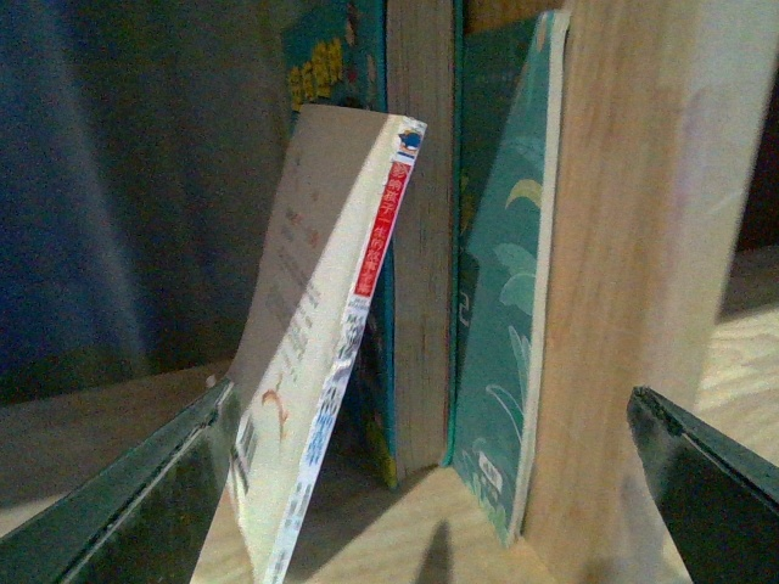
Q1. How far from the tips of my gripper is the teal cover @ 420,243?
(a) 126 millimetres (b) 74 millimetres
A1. a

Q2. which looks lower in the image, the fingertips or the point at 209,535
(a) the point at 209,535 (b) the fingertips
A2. a

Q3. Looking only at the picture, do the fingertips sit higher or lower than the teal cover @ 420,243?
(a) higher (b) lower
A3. b

